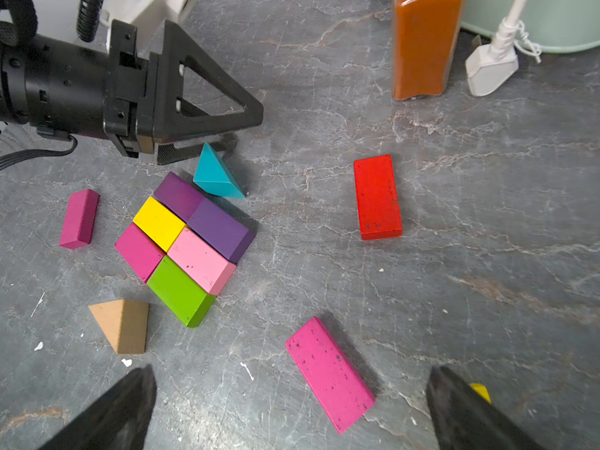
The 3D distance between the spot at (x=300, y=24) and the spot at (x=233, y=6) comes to 4.7 in.
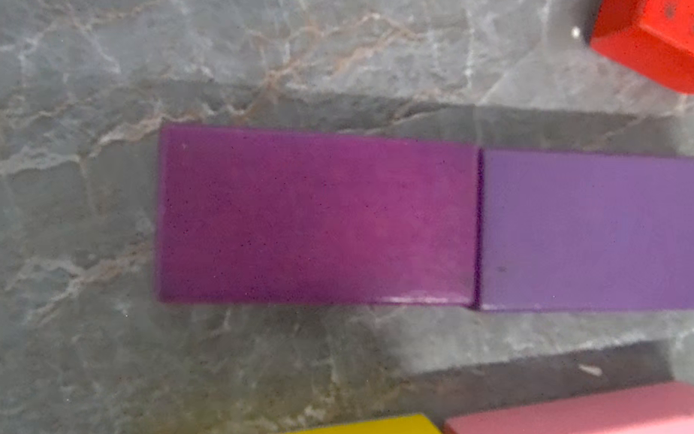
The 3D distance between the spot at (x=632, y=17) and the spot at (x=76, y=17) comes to 4.4 in.
